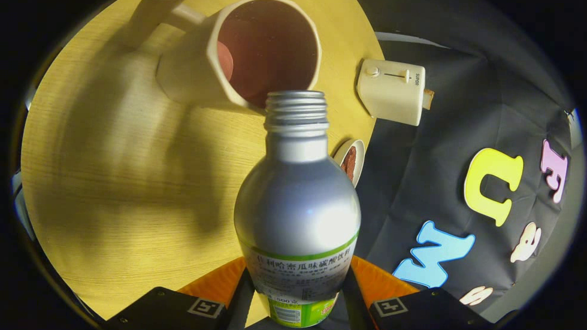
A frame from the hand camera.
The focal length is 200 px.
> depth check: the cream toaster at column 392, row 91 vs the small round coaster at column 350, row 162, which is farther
small round coaster
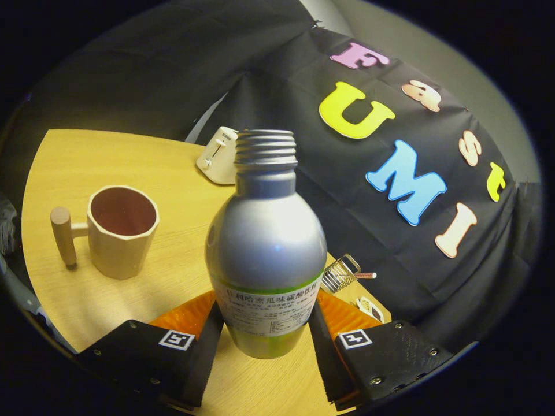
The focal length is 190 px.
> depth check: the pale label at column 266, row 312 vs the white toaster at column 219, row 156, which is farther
white toaster
